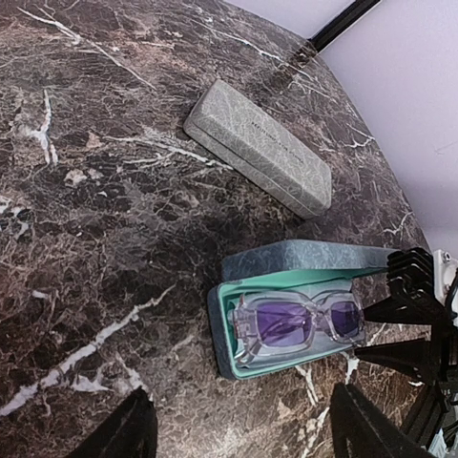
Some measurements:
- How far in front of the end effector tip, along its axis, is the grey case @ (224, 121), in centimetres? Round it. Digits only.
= 22
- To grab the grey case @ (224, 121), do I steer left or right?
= left
